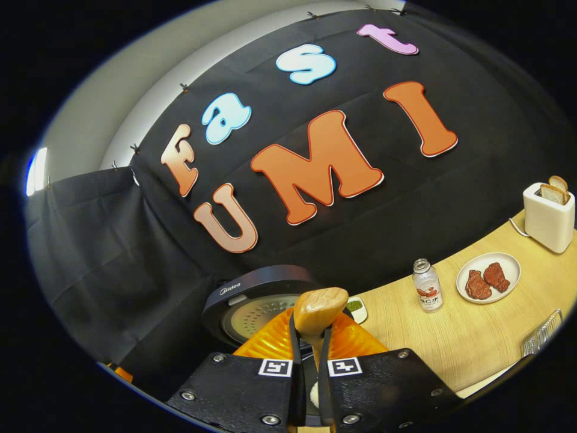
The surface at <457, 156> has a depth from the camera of 42cm.
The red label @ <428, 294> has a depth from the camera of 33cm.
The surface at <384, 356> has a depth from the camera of 6cm.
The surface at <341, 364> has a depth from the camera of 6cm.
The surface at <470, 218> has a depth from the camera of 46cm.
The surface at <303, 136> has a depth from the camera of 58cm.
